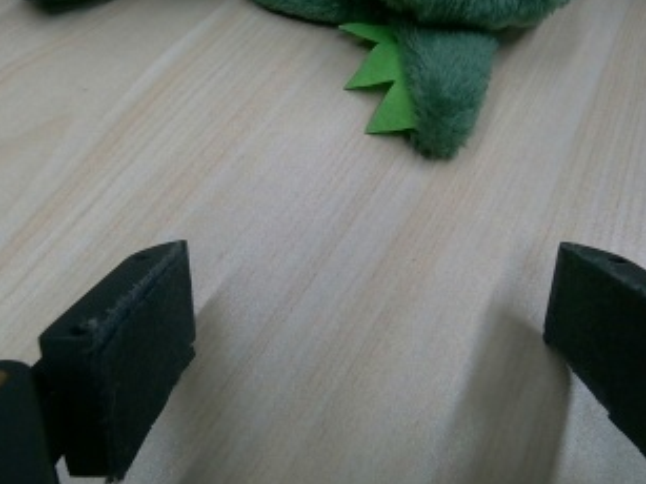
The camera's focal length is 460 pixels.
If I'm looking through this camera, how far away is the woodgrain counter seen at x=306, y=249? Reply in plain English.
About 11.4 cm.
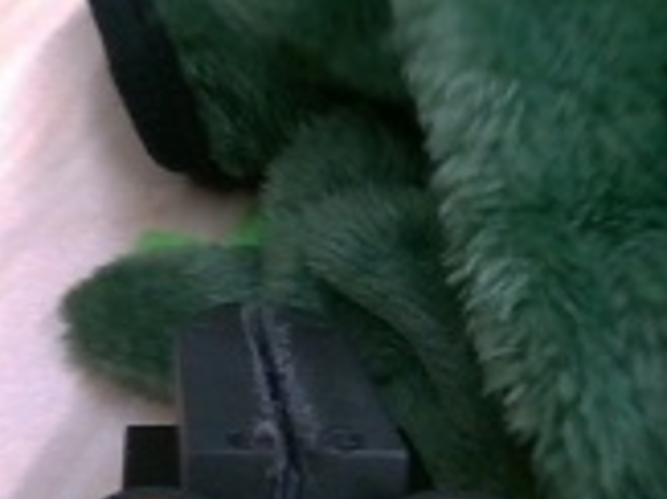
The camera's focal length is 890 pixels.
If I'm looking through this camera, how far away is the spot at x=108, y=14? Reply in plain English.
About 14.2 cm.
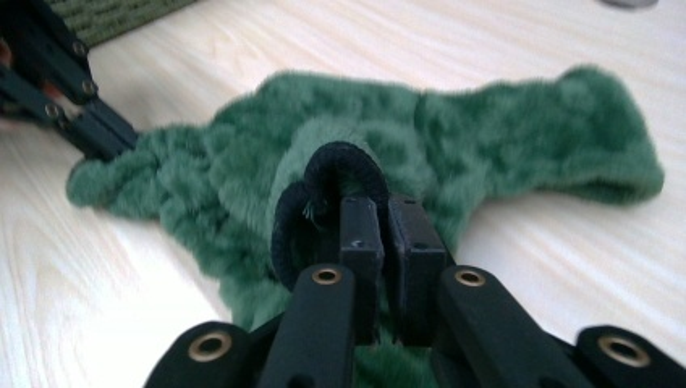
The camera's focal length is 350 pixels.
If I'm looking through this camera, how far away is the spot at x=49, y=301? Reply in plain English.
About 17.6 cm.
